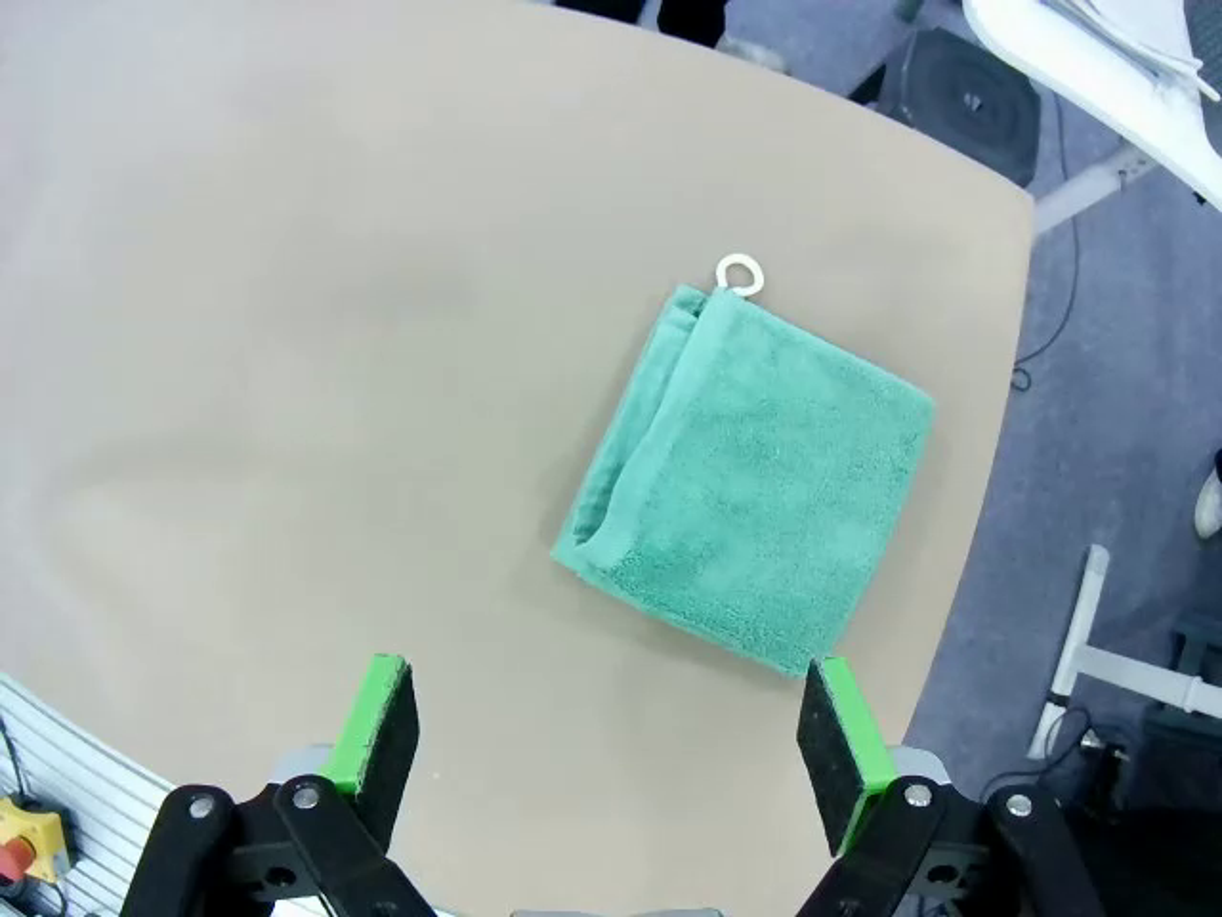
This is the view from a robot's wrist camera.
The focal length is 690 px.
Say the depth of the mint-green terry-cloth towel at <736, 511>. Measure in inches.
14.8 in
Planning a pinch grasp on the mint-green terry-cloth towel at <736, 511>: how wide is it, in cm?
17.1 cm
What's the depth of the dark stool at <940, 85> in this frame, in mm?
900 mm
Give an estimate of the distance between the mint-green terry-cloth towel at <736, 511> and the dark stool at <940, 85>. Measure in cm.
95.3 cm
